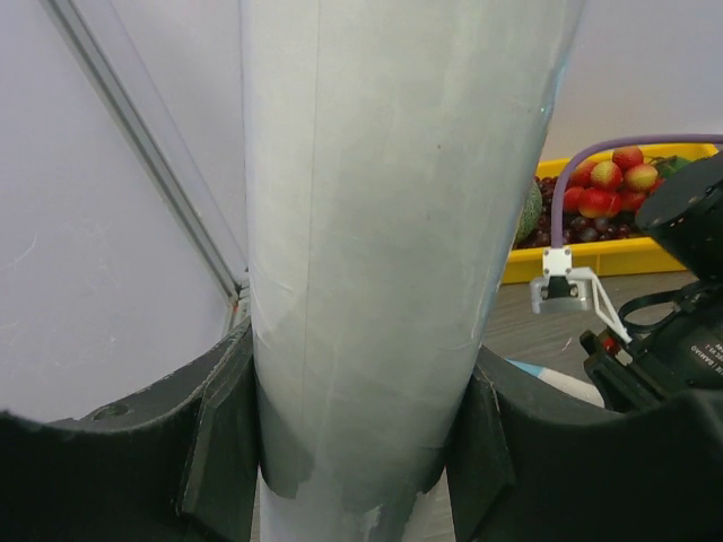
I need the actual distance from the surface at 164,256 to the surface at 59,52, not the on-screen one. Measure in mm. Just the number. 292
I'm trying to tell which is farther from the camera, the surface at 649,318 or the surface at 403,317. surface at 649,318
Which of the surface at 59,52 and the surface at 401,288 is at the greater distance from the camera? surface at 59,52
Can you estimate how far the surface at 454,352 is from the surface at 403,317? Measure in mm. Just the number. 15
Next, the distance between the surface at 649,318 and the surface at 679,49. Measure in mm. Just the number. 475
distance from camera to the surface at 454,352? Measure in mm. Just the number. 84
